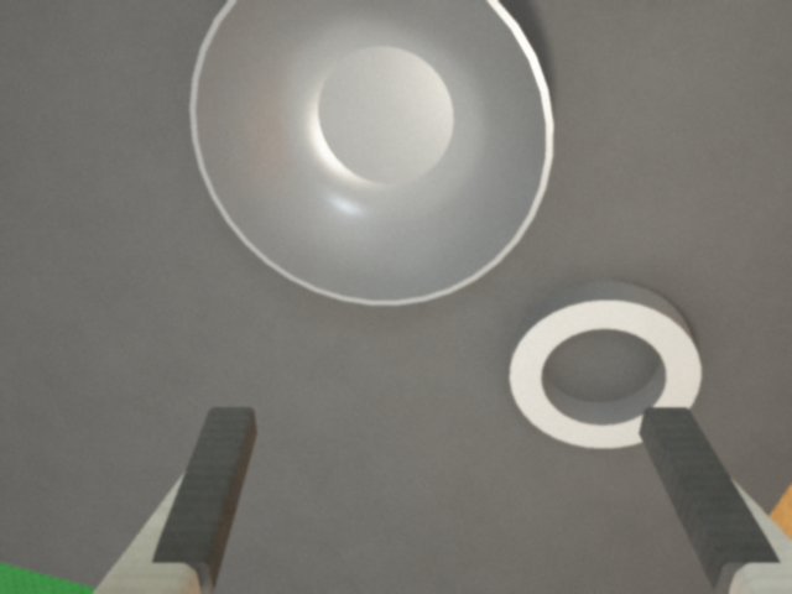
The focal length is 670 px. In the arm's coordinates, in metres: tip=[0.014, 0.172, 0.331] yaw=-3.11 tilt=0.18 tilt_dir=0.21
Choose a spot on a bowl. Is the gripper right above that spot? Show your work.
Bowl: pixel (373, 140)
Going straight down, the gripper lands at: (502, 94)
Error right in the picture ≈ -0.073 m
Error up in the picture ≈ -0.035 m
Picture right, in the arm's axes = (cos(yaw), sin(yaw)) = (cos(-3.11), sin(-3.11)) = (-1.000, -0.032)
Picture up, in the arm's axes = (-sin(yaw), cos(yaw)) = (0.032, -1.000)
Move = error right * picture right + error up * picture up = -0.073 * (-1.000, -0.032) + (-0.035) * (0.032, -1.000) = (0.072, 0.037) m
Goal = tip + move = (0.014, 0.172) + (0.072, 0.037) = (0.086, 0.209) m
Length of the move = sqrt(0.072^2 + 0.037^2) = 0.081 m
Lined up (within 0.02 m)? 0.081 >= 0.02, so no
